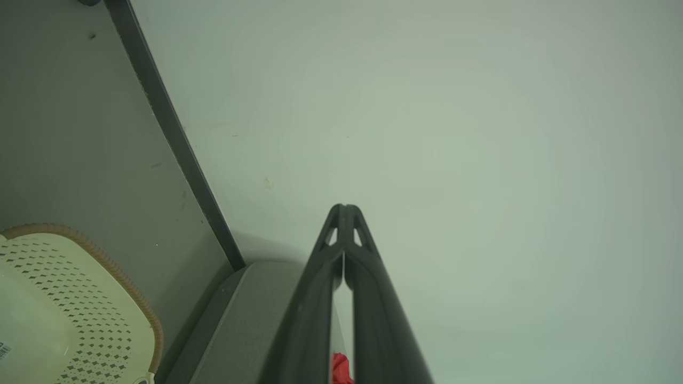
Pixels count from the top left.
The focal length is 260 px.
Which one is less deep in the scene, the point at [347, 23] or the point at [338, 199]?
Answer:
the point at [347, 23]
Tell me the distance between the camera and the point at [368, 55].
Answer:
19.0 inches
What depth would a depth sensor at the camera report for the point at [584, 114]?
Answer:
19.2 inches
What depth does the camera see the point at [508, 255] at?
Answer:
27.8 inches
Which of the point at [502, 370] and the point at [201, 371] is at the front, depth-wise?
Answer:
the point at [201, 371]
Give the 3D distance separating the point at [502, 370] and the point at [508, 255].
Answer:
27.9 inches
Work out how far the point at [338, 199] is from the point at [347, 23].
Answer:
15.0 inches
